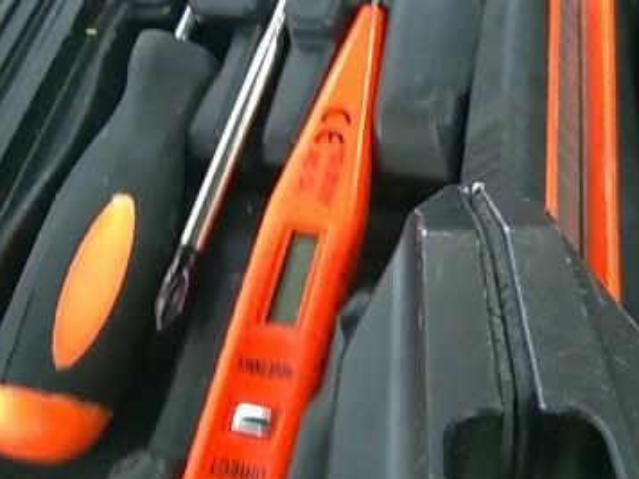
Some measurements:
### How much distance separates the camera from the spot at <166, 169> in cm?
14.3 centimeters.

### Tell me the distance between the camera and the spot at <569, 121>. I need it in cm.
11.7 centimeters.

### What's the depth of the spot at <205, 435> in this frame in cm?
11.7 centimeters.

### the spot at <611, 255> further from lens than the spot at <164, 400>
No.

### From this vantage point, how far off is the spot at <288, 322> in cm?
12.2 centimeters.

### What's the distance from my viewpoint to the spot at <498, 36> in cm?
12.4 centimeters.

